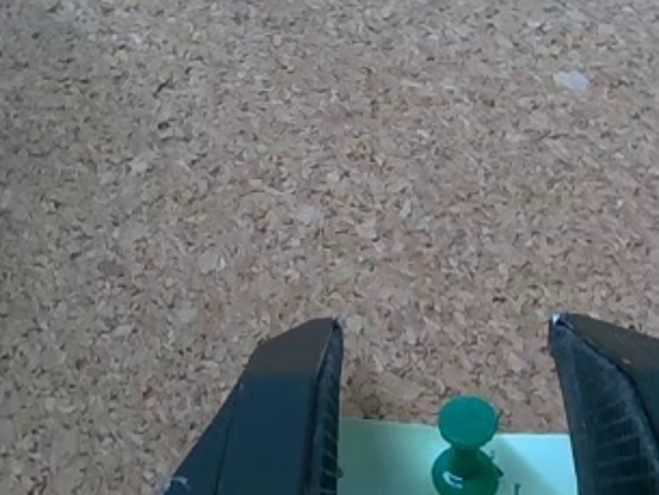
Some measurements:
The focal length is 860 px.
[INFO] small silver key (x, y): Can't see any small silver key.
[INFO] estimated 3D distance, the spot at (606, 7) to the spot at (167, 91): 0.08 metres.
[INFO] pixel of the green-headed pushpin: (465, 450)
